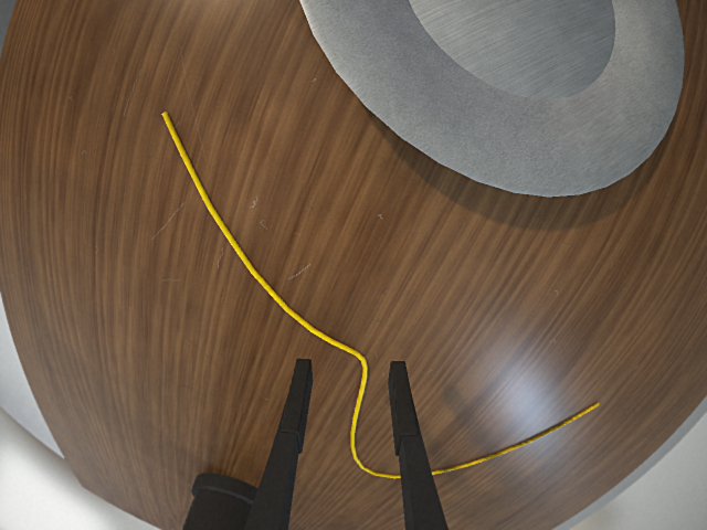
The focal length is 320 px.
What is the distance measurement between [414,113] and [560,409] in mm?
256

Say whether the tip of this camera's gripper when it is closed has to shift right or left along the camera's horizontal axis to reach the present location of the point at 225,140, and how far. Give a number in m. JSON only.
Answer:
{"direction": "left", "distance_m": 0.062}

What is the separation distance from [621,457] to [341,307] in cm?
43.8

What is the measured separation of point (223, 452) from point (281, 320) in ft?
0.574

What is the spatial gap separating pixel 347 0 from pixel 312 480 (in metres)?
0.357

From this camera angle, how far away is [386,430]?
0.223 metres

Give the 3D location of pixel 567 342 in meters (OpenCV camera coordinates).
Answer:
(0.148, 0.054, 0.187)

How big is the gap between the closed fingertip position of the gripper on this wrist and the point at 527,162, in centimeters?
11.9

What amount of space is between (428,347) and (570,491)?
0.380 metres

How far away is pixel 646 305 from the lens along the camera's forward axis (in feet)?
0.570

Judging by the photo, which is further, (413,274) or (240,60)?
(413,274)

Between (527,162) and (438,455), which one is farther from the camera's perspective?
(438,455)

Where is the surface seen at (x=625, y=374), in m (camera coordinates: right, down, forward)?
(0.240, 0.097, 0.203)

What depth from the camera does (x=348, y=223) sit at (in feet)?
0.522

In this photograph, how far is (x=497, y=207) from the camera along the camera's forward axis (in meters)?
0.152

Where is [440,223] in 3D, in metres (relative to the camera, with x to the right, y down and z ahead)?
(0.043, -0.021, 0.157)

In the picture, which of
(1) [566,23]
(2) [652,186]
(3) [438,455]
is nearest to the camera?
(1) [566,23]

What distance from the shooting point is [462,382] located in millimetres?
201

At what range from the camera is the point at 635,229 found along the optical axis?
5.96 inches

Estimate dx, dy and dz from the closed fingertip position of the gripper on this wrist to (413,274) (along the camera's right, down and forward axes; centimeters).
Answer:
(3.3, -3.8, 4.5)

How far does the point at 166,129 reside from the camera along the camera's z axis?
5.51 inches

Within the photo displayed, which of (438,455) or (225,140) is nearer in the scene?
(225,140)

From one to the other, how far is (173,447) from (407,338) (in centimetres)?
26.7

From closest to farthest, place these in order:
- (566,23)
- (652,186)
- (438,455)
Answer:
(566,23), (652,186), (438,455)

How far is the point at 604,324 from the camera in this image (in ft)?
0.592

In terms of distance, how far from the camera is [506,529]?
34.1 cm

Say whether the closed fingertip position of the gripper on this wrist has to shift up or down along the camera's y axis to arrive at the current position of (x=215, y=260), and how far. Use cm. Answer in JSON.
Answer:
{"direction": "up", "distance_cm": 4.5}
